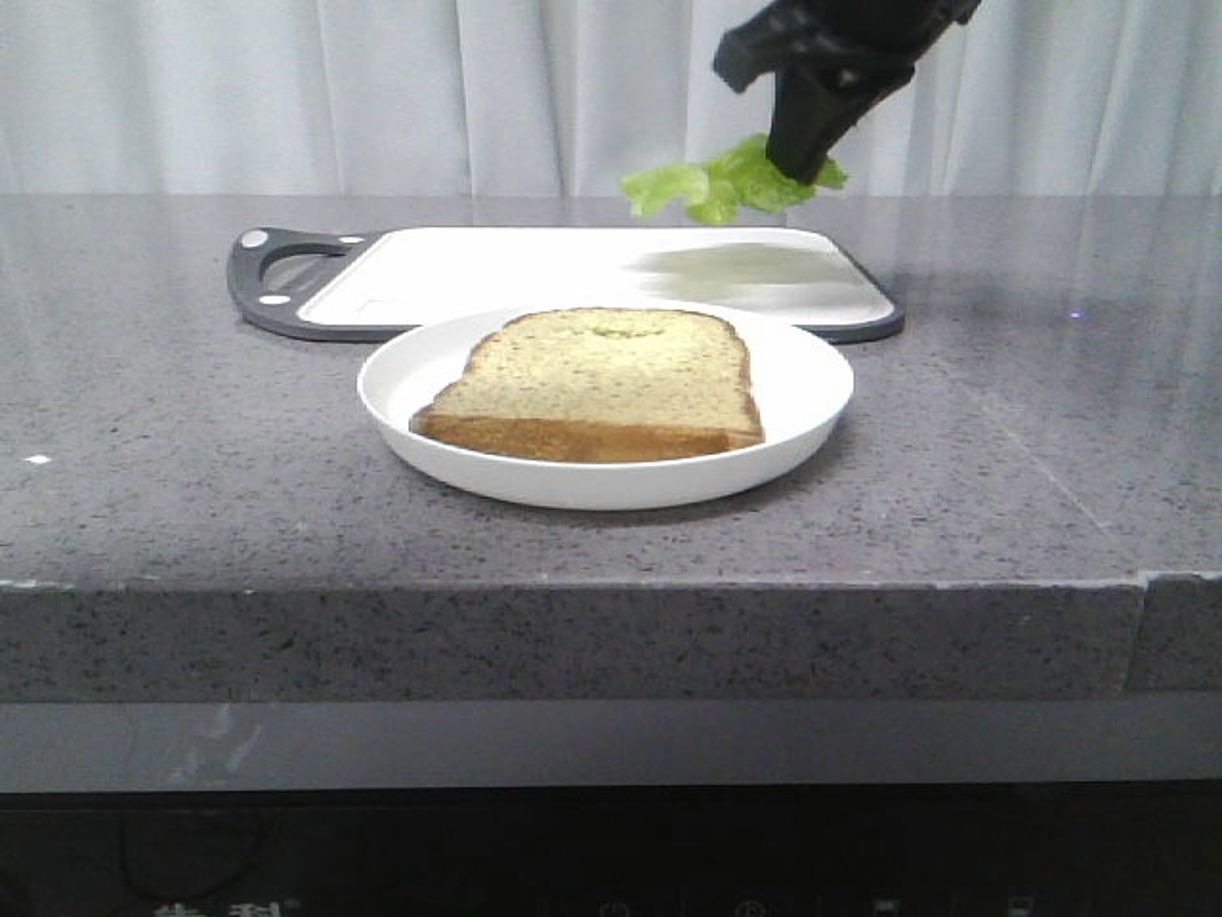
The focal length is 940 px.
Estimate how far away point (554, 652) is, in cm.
26.7
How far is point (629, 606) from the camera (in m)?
0.261
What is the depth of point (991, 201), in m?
0.847
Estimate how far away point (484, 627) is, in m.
0.263
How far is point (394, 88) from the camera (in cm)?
80.5
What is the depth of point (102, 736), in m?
0.300
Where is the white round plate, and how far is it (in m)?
(802, 390), 0.377 m
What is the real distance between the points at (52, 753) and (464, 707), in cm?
13.5
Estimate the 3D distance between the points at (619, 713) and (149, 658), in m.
0.140
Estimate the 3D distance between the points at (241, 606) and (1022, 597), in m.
0.216
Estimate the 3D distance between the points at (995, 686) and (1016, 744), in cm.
5.0
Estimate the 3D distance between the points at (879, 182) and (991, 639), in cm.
67.4
